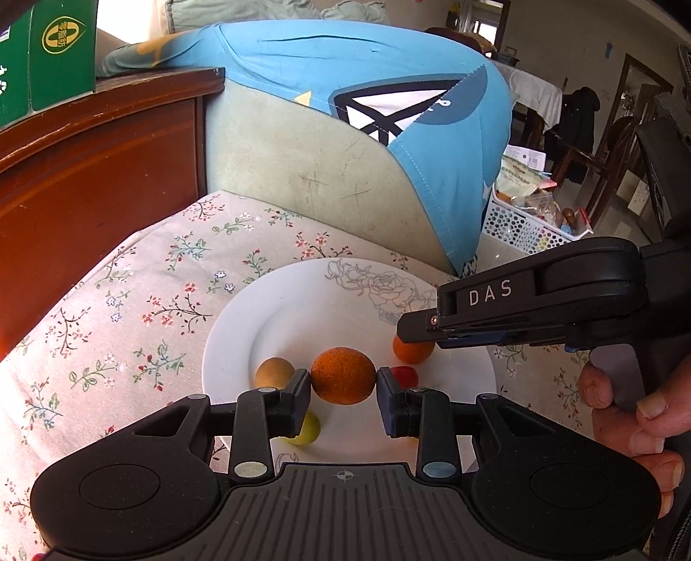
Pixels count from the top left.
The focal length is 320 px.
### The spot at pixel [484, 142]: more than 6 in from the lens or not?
Yep.

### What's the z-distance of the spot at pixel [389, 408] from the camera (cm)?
10.5 cm.

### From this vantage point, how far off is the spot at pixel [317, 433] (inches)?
6.7 in.

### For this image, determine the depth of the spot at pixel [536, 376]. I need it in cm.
23.5 cm.

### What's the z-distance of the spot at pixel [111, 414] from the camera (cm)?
16.3 cm.

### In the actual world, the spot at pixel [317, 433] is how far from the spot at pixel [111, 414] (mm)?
140 mm.

